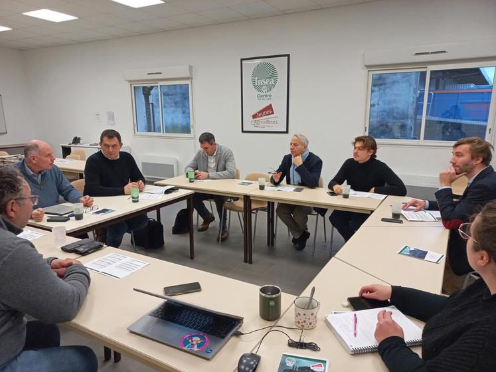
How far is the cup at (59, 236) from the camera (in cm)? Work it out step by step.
Opposite edges: (59, 225), (59, 247)
True size ≈ 13.4 cm
Size in the image = 247 − 225 = 22 px
Focal length ≈ 360 px
Depth = focal length × true size / size in the image = 360 × 13.4 / 22 = 219.3 cm
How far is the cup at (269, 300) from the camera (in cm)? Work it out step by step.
Opposite edges: (269, 284), (269, 321)
True size ≈ 14.6 cm
Size in the image = 321 − 284 = 37 px
Depth = focal length × true size / size in the image = 360 × 14.6 / 37 = 142.1 cm
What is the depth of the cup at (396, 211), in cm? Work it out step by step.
Opposite edges: (397, 201), (395, 218)
True size ≈ 12.9 cm
Size in the image = √((397 − 395)² + (218 − 201)²) = 17 px
Depth = focal length × true size / size in the image = 360 × 12.9 / 17 = 273.2 cm
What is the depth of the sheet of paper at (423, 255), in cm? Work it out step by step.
Opposite edges: (400, 249), (441, 259)
True size ≈ 23.8 cm
Size in the image = √((441 − 400)² + (259 − 249)²) = 42 px
Depth = focal length × true size / size in the image = 360 × 23.8 / 42 = 204.0 cm
